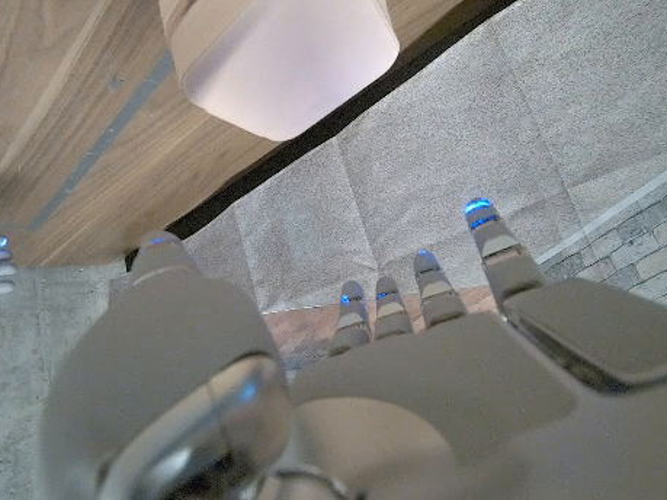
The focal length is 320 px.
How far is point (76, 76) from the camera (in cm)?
34.6
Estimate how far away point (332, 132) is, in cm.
51.7
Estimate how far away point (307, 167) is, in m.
0.507
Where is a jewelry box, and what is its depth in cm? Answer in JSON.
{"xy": [282, 47], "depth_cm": 15.0}
